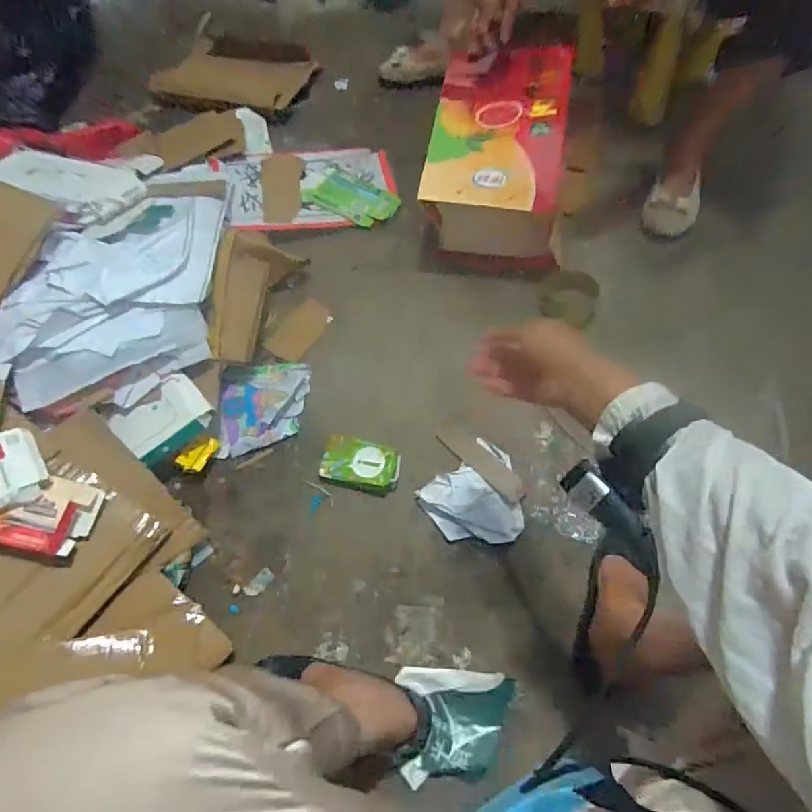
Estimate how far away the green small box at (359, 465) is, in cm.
80.1
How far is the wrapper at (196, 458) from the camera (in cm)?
82.1
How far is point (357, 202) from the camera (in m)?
1.054
